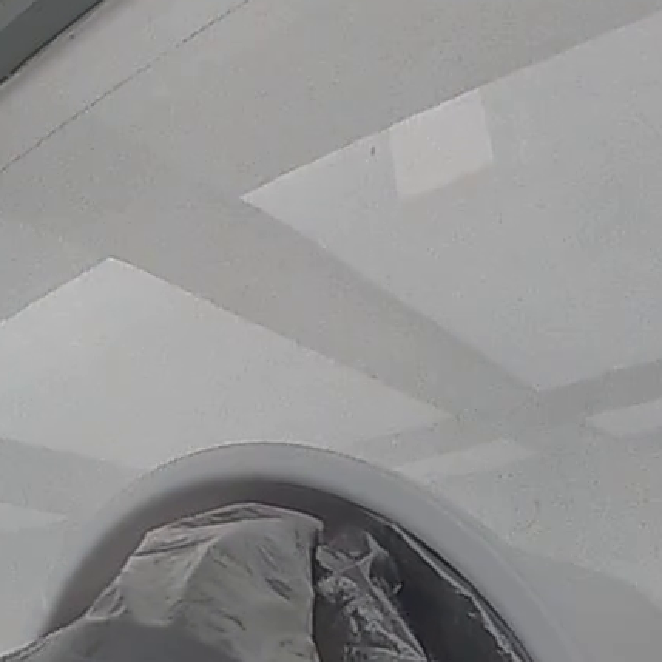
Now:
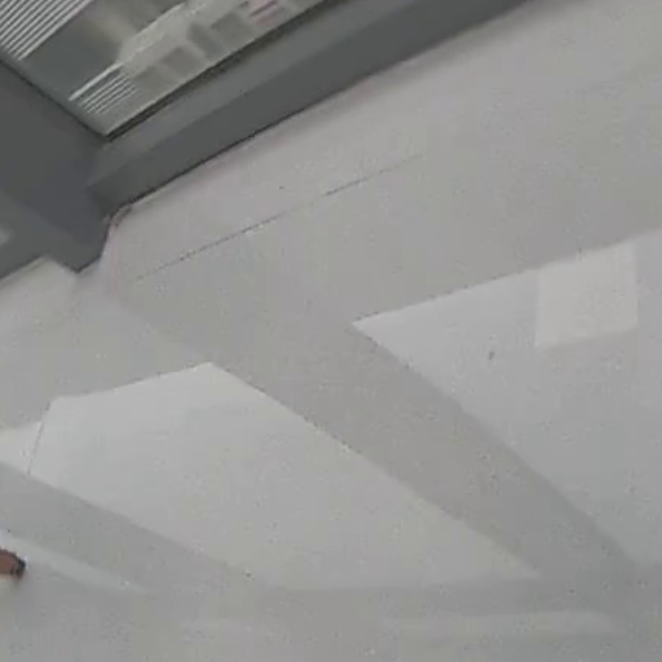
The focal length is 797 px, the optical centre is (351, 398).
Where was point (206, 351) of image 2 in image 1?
[84, 229]
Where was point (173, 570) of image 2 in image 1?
[96, 441]
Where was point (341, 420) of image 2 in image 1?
[232, 259]
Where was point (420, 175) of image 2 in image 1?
[265, 18]
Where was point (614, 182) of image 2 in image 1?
out of view
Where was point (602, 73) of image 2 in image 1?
out of view
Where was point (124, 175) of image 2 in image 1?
out of view
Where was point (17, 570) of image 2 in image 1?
out of view
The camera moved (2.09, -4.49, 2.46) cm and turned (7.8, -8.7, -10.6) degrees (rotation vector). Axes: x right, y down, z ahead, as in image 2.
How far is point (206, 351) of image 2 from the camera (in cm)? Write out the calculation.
Same point in image 1: (84, 229)
Lens distortion: too large to triangulate
Depth by eye ≈ 72.7 cm
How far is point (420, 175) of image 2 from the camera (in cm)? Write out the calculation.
Same point in image 1: (265, 18)
Lens distortion: too large to triangulate
Depth by eye ≈ 64.4 cm
